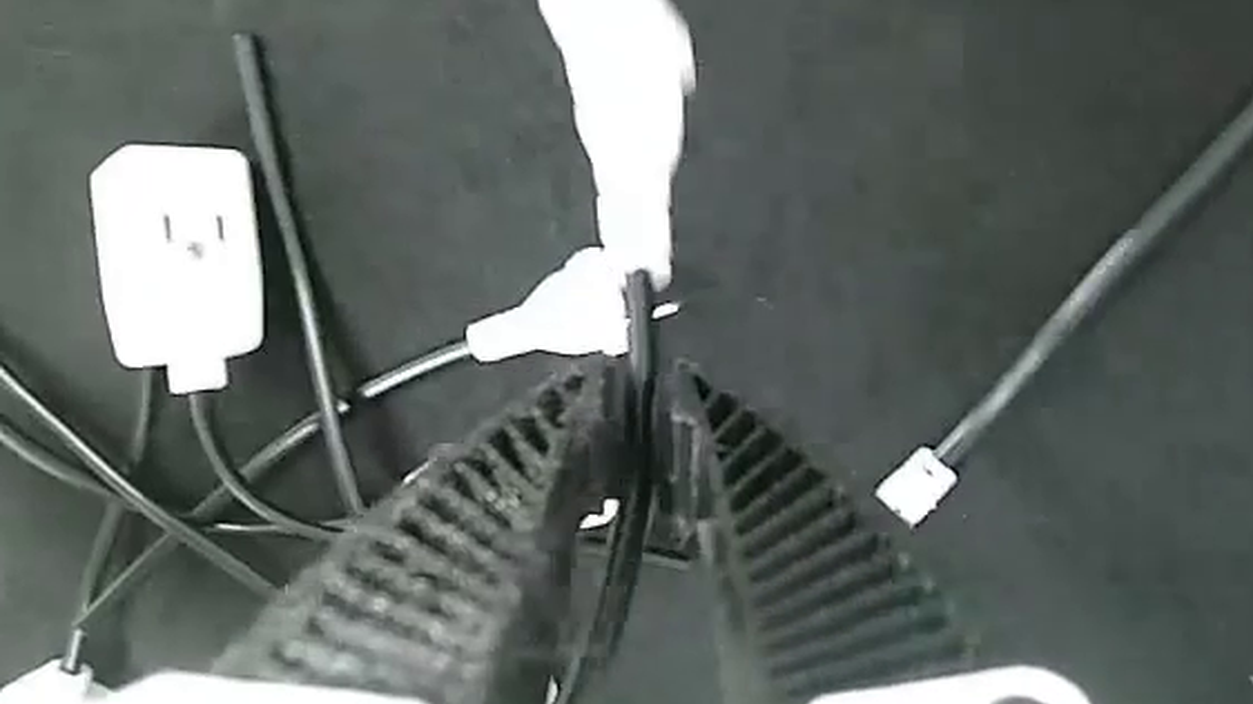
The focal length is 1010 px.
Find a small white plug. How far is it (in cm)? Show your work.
Pixel: (175, 219)
Edges: (167, 146), (191, 390)
Apparent size = √((191 − 167)² + (390 − 146)²) = 245 px
True size ≈ 5.6 cm
Distance from the camera = focal length × true size ÷ apparent size = 1010 × 5.6 ÷ 245 = 23.1 cm
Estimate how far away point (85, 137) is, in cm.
26.2
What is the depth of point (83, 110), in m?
0.261
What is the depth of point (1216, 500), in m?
0.217
